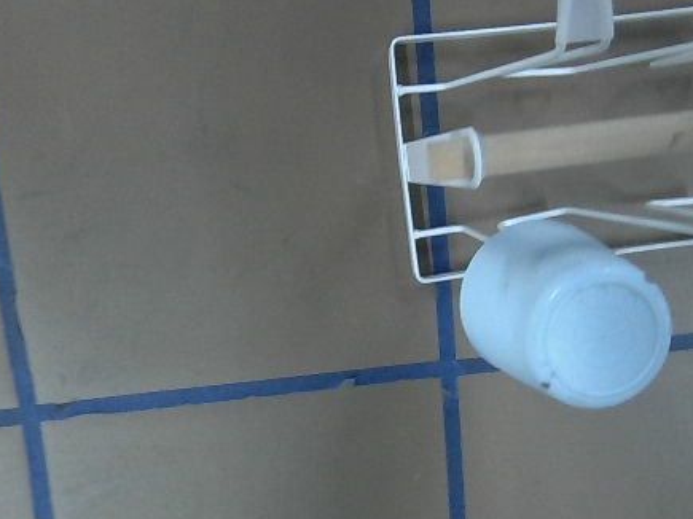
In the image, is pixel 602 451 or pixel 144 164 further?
pixel 602 451

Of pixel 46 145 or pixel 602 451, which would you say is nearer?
pixel 46 145

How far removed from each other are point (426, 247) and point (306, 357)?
93 millimetres

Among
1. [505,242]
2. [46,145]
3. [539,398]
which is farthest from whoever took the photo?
[539,398]

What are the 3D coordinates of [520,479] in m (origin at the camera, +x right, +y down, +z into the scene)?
(0.106, 0.135, 0.440)

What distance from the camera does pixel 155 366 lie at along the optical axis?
0.423 m

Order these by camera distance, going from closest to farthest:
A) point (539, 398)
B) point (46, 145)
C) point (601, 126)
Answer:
point (601, 126) < point (46, 145) < point (539, 398)

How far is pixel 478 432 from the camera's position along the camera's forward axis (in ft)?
1.428

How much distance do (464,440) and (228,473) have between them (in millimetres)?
140

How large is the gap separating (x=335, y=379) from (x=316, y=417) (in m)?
0.025

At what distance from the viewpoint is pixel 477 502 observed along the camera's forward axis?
440 mm

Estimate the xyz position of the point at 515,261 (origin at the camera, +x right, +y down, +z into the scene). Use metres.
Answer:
(0.070, 0.001, 0.304)

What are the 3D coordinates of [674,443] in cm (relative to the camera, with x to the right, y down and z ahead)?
(20.3, 11.4, 44.1)

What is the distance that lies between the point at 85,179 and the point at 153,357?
0.103 metres

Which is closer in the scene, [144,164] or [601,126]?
[601,126]

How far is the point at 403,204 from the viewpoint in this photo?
41.8cm

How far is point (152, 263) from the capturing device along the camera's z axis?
417mm

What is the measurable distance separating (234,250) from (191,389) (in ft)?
0.273

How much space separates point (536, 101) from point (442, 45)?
6.1 centimetres

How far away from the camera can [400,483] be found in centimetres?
43.6

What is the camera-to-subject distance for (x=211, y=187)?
1.357 feet

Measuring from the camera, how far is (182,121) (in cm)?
40.9

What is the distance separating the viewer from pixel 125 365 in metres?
0.422
